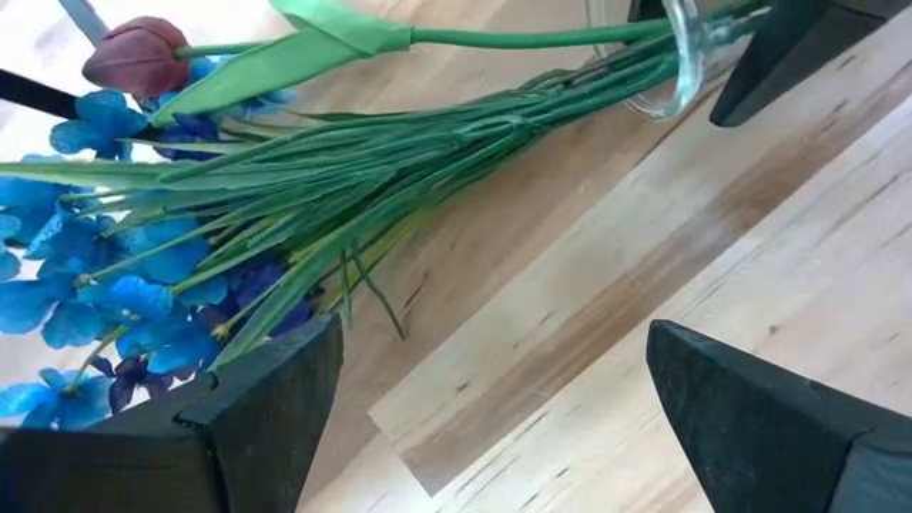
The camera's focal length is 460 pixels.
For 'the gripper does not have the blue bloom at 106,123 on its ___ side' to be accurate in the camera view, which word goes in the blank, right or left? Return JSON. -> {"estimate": "right"}
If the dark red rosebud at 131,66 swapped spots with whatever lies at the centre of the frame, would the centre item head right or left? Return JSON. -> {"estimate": "left"}
